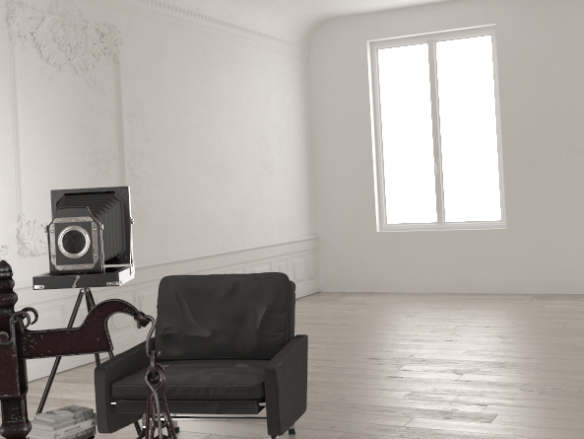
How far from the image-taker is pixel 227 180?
1010 cm

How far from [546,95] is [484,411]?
252 inches

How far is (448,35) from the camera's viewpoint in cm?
1161

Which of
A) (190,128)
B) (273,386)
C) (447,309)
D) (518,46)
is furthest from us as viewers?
(518,46)

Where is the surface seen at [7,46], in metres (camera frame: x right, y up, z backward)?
(-2.30, 1.39, -6.90)

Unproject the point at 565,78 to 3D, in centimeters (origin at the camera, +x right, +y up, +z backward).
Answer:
(338, 175, -1088)

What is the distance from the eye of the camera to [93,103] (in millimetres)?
7885

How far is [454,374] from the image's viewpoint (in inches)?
263

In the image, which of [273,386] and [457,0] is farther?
[457,0]

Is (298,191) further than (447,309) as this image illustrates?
Yes

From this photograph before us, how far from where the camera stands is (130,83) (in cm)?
842

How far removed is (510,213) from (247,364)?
724 cm

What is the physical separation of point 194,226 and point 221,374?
16.7 feet

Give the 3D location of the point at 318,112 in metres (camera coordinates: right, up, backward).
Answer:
(0.37, 1.51, -12.30)

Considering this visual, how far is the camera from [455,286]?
11.6m

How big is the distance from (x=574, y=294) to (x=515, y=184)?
1521 mm

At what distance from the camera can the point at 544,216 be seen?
11.1 m

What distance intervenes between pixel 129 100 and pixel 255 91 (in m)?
2.71

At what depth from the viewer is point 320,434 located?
519 centimetres

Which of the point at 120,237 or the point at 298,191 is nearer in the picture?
the point at 120,237

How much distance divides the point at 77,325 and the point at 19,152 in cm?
163

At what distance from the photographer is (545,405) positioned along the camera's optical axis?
565cm

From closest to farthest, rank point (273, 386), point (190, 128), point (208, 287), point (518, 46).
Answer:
point (273, 386)
point (208, 287)
point (190, 128)
point (518, 46)
